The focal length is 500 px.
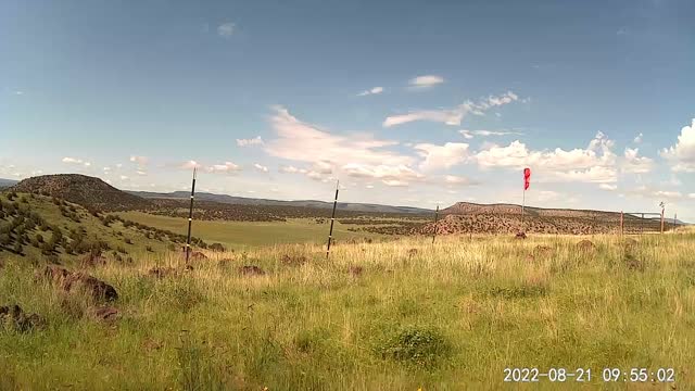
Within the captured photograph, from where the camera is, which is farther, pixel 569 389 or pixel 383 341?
pixel 383 341

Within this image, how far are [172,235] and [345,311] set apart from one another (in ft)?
114

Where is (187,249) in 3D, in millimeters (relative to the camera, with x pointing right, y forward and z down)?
(-5391, 16828, 1809)

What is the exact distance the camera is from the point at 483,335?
7.21 m

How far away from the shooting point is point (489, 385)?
5242 millimetres

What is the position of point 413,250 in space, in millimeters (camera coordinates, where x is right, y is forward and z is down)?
(2556, 19453, 2134)

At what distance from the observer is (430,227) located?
6506cm

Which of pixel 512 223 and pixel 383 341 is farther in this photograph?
pixel 512 223

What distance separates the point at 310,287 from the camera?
1152 centimetres

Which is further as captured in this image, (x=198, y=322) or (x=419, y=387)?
(x=198, y=322)

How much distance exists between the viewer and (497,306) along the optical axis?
336 inches

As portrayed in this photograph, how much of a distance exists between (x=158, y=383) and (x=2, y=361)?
1.84m

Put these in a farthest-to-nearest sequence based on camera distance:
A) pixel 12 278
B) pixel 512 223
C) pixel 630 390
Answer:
pixel 512 223
pixel 12 278
pixel 630 390

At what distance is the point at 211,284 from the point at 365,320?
4.56 meters

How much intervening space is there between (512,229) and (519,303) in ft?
160

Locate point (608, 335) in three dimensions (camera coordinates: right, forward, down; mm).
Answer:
(3573, 6840, 1909)

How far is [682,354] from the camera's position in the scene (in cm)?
591

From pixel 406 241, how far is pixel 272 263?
12641mm

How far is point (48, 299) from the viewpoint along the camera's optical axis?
816cm

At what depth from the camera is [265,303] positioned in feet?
31.3

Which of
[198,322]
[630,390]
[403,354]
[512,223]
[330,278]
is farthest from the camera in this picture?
[512,223]

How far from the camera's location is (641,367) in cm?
585

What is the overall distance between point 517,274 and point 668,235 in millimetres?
22611
